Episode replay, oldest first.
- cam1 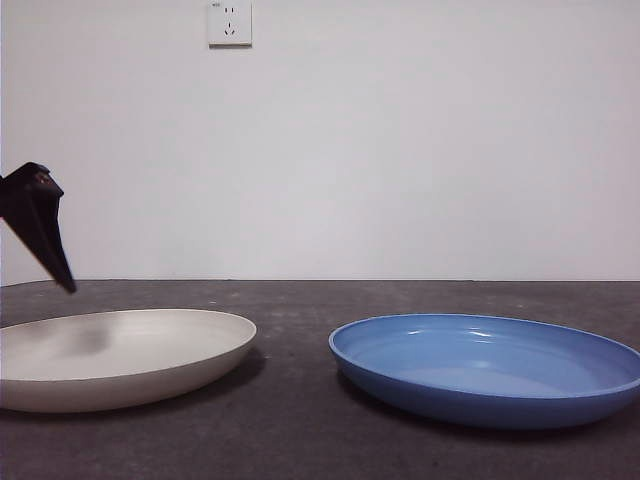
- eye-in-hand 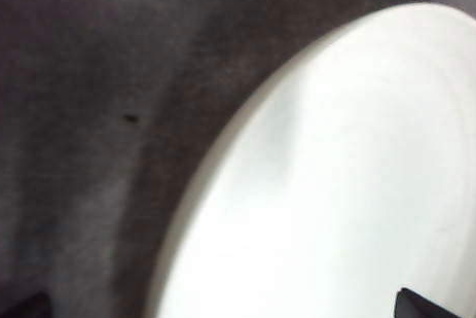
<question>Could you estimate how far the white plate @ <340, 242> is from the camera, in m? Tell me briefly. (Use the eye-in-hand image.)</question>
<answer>Looks like 0.197m.</answer>
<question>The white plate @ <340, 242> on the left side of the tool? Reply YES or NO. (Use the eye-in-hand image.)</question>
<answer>NO.</answer>
